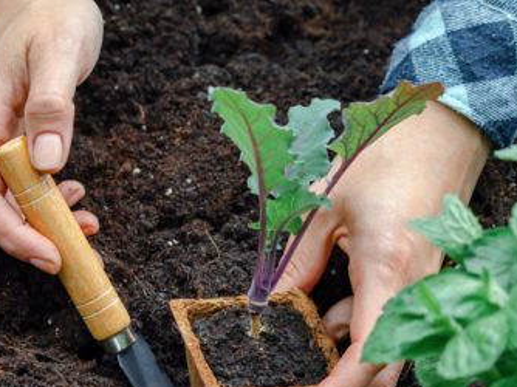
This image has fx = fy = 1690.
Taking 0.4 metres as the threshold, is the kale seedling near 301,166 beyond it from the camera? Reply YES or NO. YES
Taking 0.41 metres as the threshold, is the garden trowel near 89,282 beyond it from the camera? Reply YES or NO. YES
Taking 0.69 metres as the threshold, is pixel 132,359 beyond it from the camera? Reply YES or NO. YES
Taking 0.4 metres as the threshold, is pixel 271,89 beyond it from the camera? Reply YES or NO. YES
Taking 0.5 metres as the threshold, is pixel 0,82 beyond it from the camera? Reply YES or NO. YES
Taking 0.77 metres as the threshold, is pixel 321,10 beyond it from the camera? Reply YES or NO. YES
